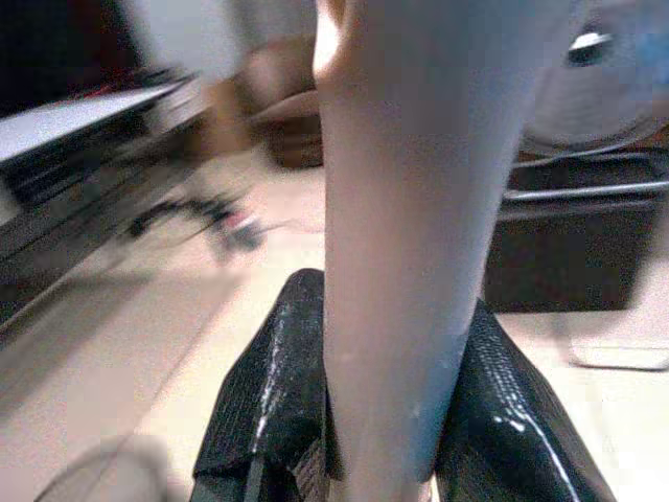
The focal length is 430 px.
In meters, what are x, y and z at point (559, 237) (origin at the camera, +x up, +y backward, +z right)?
(0.031, -0.921, 0.484)

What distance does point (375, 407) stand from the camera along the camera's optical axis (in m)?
0.061

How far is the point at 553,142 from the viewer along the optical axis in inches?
35.98

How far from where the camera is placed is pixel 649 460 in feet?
2.443

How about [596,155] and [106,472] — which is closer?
[106,472]

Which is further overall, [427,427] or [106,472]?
[106,472]

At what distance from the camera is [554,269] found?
3.167ft

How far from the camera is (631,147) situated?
42.49 inches

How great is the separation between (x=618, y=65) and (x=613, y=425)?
0.703 m

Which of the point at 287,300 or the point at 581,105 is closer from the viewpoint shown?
the point at 287,300

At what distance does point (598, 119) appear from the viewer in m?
0.876

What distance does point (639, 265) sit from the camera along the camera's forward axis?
0.930m

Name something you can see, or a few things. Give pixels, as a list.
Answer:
- pale broom handle (418, 208)

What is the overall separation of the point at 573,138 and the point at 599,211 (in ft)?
0.541

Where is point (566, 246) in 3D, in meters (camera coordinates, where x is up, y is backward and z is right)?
(0.013, -0.930, 0.502)

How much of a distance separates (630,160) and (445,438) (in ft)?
3.861

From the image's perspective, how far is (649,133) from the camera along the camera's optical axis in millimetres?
850
